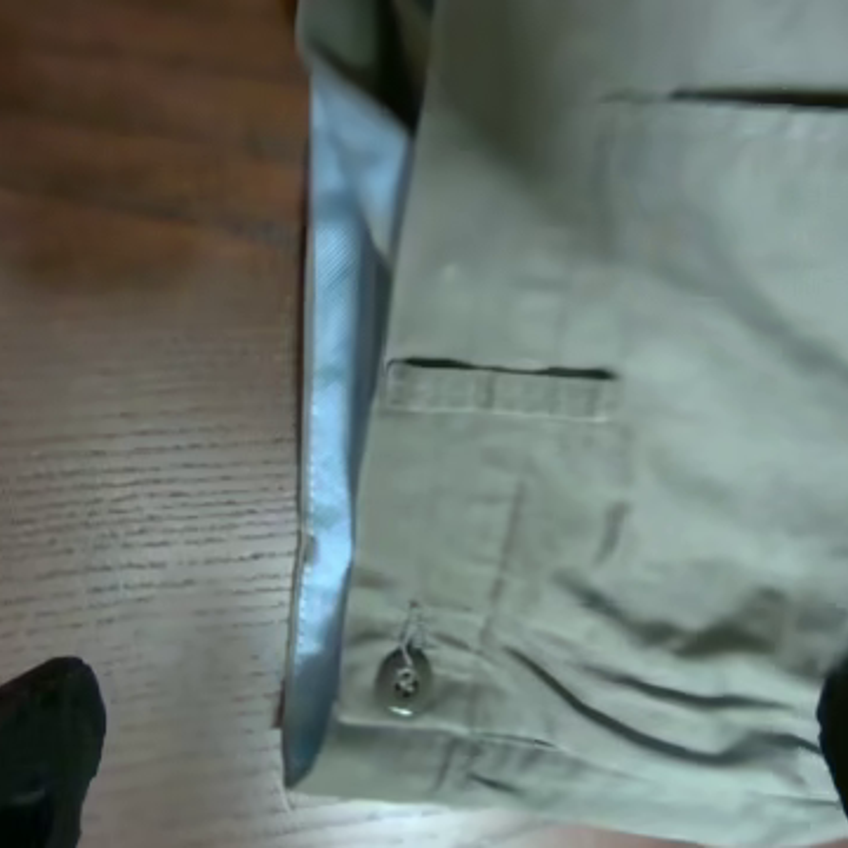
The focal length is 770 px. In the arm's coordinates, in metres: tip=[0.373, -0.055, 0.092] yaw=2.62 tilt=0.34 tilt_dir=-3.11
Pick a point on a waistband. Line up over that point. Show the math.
Waistband: pixel (338, 425)
Going straight down, the gripper lands at: (341, 444)
Error right in the image ≈ -0.001 m
Error up in the image ≈ 0.005 m
Image right, in the arm's axes = (cos(yaw), sin(yaw)) = (cos(2.62), sin(2.62)) = (-0.867, 0.498)
Image up, in the arm's axes = (-sin(yaw), cos(yaw)) = (-0.498, -0.867)
Move = error right · image right + error up · image up = -0.001 · (-0.867, 0.498) + 0.005 · (-0.498, -0.867) = (-0.002, -0.005) m
Goal = tip + move = (0.373, -0.055) + (-0.002, -0.005) = (0.371, -0.060) m
Distance to move = √((-0.002)² + (-0.005)²) = 0.005 m
Lined up before moving (within 0.02 m)? 0.005 < 0.02, so yes
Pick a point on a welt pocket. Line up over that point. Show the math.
Welt pocket: pixel (505, 380)
Going straight down, the gripper lands at: (341, 444)
Error right in the image ≈ 0.042 m
Error up in the image ≈ 0.015 m
Image right, in the arm's axes = (cos(yaw), sin(yaw)) = (cos(2.62), sin(2.62)) = (-0.867, 0.498)
Image up, in the arm's axes = (-sin(yaw), cos(yaw)) = (-0.498, -0.867)
Move = error right · image right + error up · image up = 0.042 · (-0.867, 0.498) + 0.015 · (-0.498, -0.867) = (-0.044, 0.008) m
Goal = tip + move = (0.373, -0.055) + (-0.044, 0.008) = (0.329, -0.047) m
Distance to move = √((-0.044)² + 0.008²) = 0.045 m
Lined up before moving (within 0.02 m)? 0.045 ≥ 0.02, so no
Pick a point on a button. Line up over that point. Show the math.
Button: pixel (401, 686)
Going straight down, the gripper lands at: (341, 444)
Error right in the image ≈ 0.015 m
Error up in the image ≈ -0.074 m
Image right, in the arm's axes = (cos(yaw), sin(yaw)) = (cos(2.62), sin(2.62)) = (-0.867, 0.498)
Image up, in the arm's axes = (-sin(yaw), cos(yaw)) = (-0.498, -0.867)
Move = error right · image right + error up · image up = 0.015 · (-0.867, 0.498) + (-0.074) · (-0.498, -0.867) = (0.024, 0.072) m
Goal = tip + move = (0.373, -0.055) + (0.024, 0.072) = (0.397, 0.017) m
Distance to move = √(0.024² + 0.072²) = 0.076 m
Lined up before moving (within 0.02 m)? 0.076 ≥ 0.02, so no
